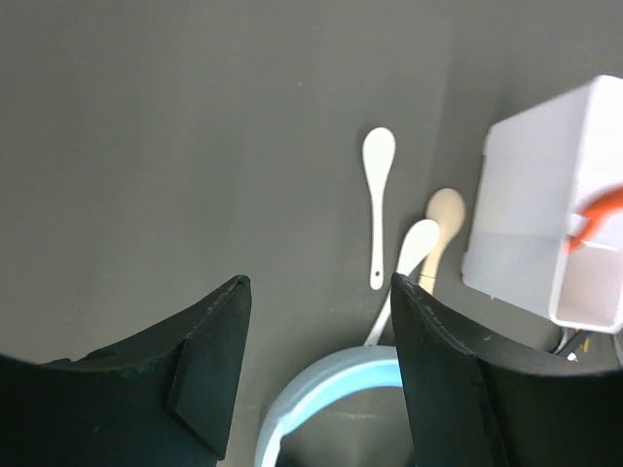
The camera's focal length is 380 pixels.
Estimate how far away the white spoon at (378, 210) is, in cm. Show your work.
Actual span ~ 13.0 cm
Edge pixels: (378, 127), (378, 289)
Span in the image = 289 - 127 = 162 px
Depth = focal length * actual span / span in the image = 380 * 13.0 / 162 = 30.5 cm
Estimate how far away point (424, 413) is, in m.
0.099
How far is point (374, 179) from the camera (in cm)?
30.6
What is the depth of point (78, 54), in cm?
26.7
